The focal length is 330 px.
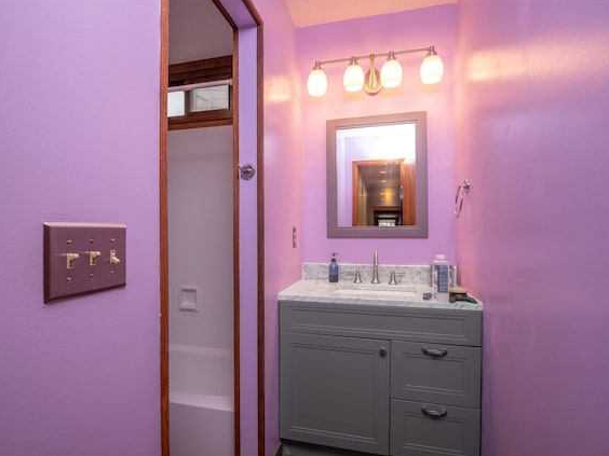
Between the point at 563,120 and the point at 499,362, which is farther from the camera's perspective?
the point at 499,362

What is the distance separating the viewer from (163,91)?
0.72 metres

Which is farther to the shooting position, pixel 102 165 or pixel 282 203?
pixel 282 203

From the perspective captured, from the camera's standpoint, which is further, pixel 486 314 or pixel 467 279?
pixel 467 279

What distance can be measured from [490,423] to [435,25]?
2.17 m

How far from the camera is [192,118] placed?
2044 millimetres

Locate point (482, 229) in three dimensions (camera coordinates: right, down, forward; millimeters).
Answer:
(790, 5, 1489)

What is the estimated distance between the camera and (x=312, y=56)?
86.9 inches

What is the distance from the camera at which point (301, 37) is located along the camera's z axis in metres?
2.21

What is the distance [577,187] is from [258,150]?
110 centimetres

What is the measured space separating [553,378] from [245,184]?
1.24m

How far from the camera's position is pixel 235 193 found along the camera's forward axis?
1472 mm

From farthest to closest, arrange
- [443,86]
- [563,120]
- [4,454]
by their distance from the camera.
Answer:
[443,86] → [563,120] → [4,454]

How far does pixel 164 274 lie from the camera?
740mm

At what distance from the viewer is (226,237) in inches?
82.0

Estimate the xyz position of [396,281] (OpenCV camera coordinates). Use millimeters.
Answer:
(580, 341, 2087)

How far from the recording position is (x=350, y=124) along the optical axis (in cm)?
217

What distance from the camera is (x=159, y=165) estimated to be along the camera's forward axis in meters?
0.72

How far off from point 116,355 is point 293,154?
160 cm

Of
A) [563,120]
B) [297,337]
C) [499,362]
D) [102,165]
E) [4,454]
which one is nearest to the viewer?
[4,454]

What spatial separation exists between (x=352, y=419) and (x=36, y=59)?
1.81 meters

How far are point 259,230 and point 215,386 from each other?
1.15m

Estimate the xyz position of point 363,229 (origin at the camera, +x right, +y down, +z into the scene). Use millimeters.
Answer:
(383, 7, 2160)
